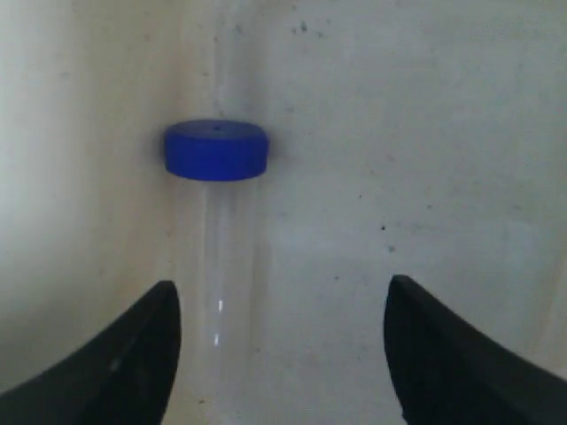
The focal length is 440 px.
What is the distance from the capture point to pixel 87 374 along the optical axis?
0.074 meters

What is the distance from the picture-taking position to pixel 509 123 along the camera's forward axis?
13.3cm

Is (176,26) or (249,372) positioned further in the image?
(249,372)

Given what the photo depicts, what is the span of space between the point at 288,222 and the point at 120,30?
0.275 feet

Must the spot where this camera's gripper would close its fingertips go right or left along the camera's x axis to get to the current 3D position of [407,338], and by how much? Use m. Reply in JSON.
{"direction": "right", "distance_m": 0.030}

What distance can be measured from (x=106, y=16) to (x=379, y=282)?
121 mm

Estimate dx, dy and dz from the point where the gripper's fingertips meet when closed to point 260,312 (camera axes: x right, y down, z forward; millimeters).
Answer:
(-8, 16, 56)

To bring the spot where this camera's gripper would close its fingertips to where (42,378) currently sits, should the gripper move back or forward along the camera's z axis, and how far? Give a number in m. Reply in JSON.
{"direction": "back", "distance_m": 0.047}

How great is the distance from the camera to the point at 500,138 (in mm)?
135

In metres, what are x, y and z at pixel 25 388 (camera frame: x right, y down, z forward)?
(-0.041, 0.031, 0.070)

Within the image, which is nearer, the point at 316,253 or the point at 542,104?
the point at 542,104

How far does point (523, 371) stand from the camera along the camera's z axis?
0.075m

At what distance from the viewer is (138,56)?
13.5cm

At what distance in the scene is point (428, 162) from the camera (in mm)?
143

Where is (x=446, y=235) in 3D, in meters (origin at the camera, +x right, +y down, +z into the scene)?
(0.055, 0.014, 0.147)

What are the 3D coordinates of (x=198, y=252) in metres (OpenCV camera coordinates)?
(-0.033, 0.023, 0.173)

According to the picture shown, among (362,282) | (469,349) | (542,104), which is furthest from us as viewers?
(362,282)

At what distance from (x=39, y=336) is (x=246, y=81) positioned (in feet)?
0.329

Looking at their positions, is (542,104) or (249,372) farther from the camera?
(249,372)

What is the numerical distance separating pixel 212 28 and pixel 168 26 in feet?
0.050

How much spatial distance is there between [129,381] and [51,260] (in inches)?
1.96

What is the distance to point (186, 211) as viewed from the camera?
0.167 meters

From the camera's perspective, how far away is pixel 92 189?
126 millimetres

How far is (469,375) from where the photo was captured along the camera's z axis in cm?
7.5

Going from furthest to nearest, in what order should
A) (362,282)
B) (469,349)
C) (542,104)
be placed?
(362,282)
(542,104)
(469,349)

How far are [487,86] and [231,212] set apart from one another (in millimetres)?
97

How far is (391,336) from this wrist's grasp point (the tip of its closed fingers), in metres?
0.030
